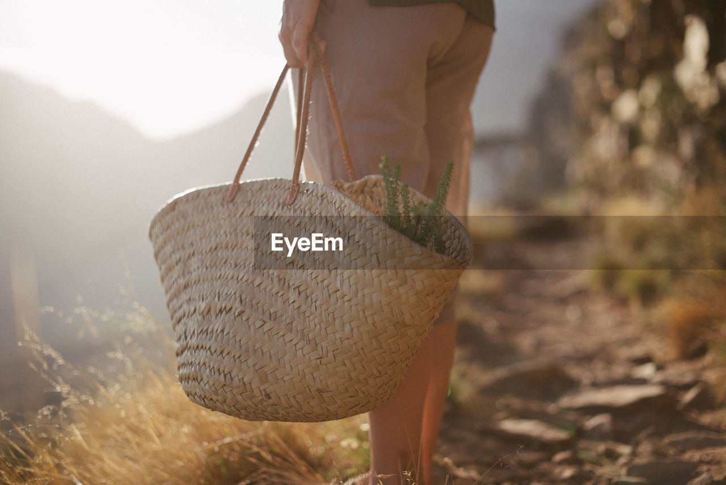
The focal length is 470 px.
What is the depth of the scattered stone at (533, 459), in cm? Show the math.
Endpoints: (514, 457), (548, 459)
True size ≈ 11.2 cm
Size in pixels = sqrt((548 - 514)^2 + (459 - 457)^2) = 34 px
Depth = focal length * true size / size in pixels = 470 * 11.2 / 34 = 154.8 cm
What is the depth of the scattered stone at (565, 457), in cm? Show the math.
Endpoints: (551, 457), (575, 456)
True size ≈ 8.1 cm
Size in pixels = sqrt((575 - 551)^2 + (457 - 456)^2) = 24 px
Depth = focal length * true size / size in pixels = 470 * 8.1 / 24 = 158.6 cm
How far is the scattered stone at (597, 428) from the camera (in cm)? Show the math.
Endpoints: (582, 427), (613, 427)
True size ≈ 11.2 cm
Size in pixels = 613 - 582 = 31 px
Depth = focal length * true size / size in pixels = 470 * 11.2 / 31 = 169.8 cm
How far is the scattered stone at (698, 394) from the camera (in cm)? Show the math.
Endpoints: (678, 401), (714, 401)
True size ≈ 13.9 cm
Size in pixels = 714 - 678 = 36 px
Depth = focal length * true size / size in pixels = 470 * 13.9 / 36 = 181.5 cm
